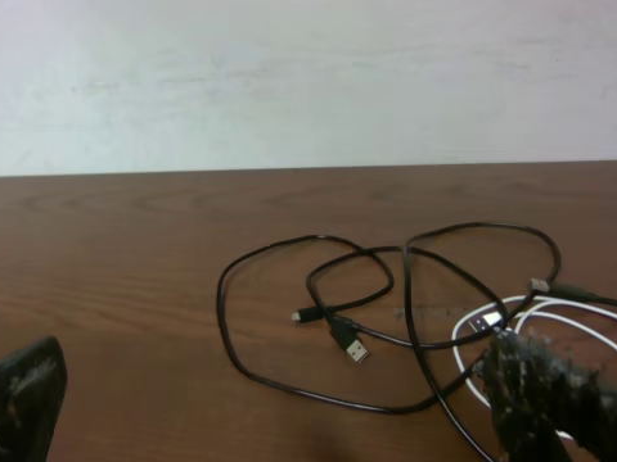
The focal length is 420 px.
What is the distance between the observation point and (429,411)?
10.83 inches

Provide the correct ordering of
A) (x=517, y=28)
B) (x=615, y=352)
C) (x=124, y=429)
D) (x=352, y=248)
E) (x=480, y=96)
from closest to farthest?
(x=124, y=429) < (x=615, y=352) < (x=352, y=248) < (x=517, y=28) < (x=480, y=96)

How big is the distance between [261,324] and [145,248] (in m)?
0.20

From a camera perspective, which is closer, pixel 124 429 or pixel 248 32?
pixel 124 429

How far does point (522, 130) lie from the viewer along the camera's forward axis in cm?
56.8

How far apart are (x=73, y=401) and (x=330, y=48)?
48.7 cm

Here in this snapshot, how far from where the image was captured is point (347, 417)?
0.27 meters

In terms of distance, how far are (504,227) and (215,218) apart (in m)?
0.33

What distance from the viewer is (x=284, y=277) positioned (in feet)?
1.33

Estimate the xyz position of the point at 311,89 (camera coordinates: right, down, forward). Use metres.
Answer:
(0.003, -0.195, 0.573)

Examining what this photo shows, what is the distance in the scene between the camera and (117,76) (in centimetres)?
59.4

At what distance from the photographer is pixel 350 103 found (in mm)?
576

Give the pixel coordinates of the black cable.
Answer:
(221, 308)

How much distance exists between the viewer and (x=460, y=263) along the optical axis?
40.5 cm

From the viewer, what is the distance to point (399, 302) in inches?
14.33

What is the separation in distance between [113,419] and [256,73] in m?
0.46

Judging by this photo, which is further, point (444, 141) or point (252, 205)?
point (444, 141)

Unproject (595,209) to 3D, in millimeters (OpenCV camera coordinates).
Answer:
(300, -23, 469)
